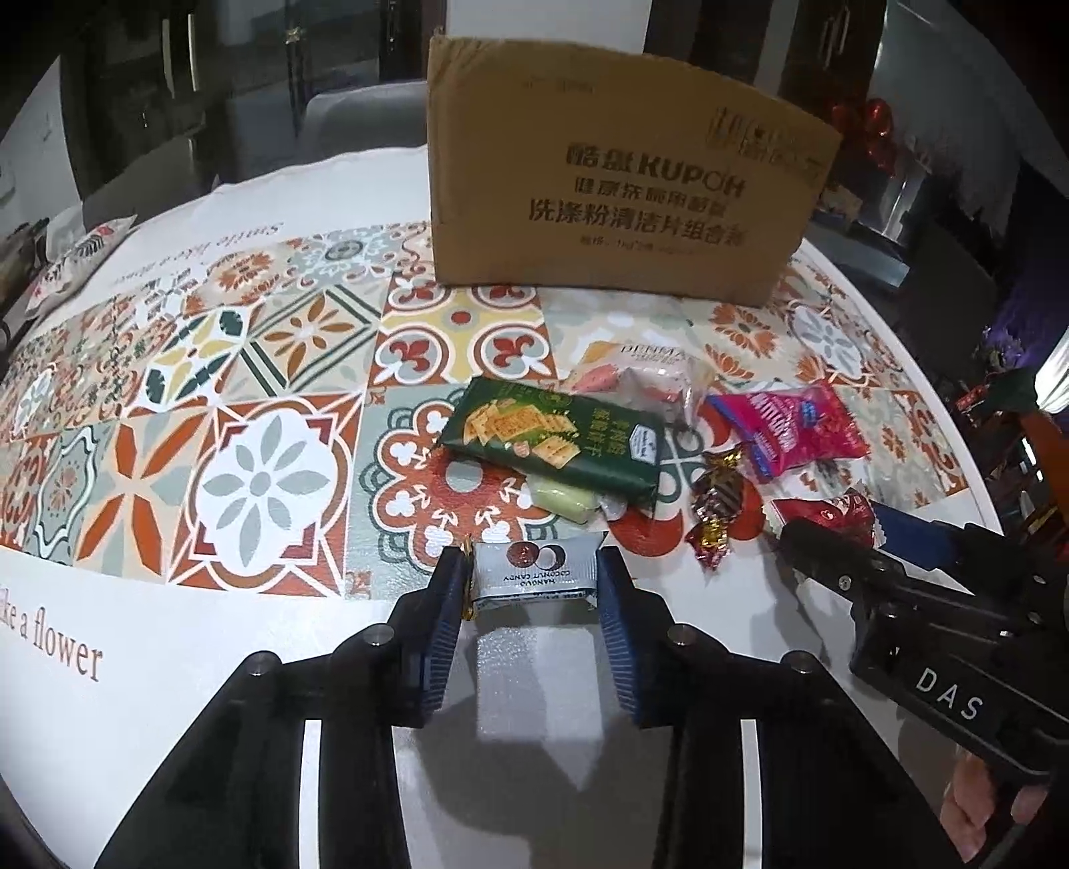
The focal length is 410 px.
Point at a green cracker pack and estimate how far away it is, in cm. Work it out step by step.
Pixel: (584, 442)
Endpoints: (455, 409), (659, 461)
Size in pixels = √((659 - 455)² + (461 - 409)²) = 211 px
Actual size ≈ 8.2 cm
Distance = focal length × actual size / size in pixels = 410 × 8.2 / 211 = 15.9 cm
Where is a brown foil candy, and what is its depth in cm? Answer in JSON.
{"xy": [718, 490], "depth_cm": 14.6}
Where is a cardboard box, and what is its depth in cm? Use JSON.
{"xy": [580, 164], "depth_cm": 16.6}
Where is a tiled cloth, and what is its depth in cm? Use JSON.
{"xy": [239, 426], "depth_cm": 16.4}
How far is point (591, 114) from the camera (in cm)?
14.1
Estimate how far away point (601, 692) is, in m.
0.119
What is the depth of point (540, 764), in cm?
10.4
